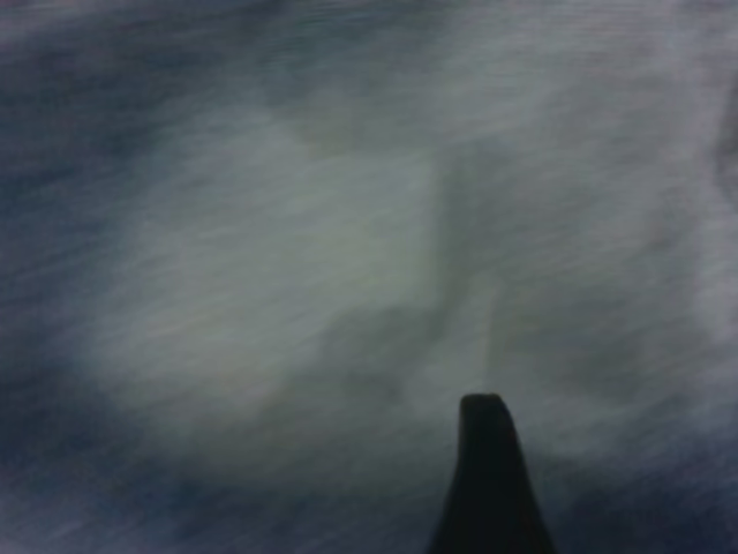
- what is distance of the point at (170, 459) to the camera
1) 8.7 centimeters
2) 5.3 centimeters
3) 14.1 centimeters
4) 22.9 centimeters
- 3) 14.1 centimeters
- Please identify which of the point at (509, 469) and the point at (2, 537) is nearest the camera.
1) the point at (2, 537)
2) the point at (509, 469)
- 2) the point at (509, 469)
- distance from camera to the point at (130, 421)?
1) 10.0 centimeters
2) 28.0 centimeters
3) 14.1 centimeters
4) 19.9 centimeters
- 3) 14.1 centimeters
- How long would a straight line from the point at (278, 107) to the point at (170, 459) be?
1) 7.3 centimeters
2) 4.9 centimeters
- 1) 7.3 centimeters
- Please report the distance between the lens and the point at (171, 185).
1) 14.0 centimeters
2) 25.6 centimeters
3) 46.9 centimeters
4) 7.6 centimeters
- 1) 14.0 centimeters
